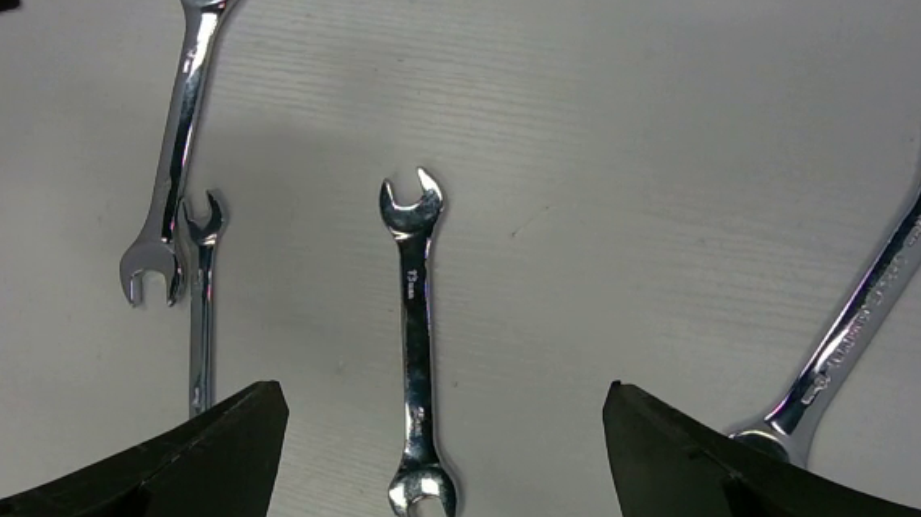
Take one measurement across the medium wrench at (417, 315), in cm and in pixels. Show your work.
Actual span ≈ 12.9 cm
Opposite edges: (414, 202), (422, 500)
Span in pixels = √((422 - 414)² + (500 - 202)²) = 298 px
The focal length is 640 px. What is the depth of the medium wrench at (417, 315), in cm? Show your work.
Depth = focal length · actual span / span in pixels = 640 · 12.9 / 298 = 27.7 cm
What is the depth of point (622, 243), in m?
0.26
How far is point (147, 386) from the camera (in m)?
0.31
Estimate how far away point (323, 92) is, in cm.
28.3
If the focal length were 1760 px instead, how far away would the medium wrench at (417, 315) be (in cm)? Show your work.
Depth = focal length · actual span / span in pixels = 1760 · 12.9 / 298 = 76.2 cm
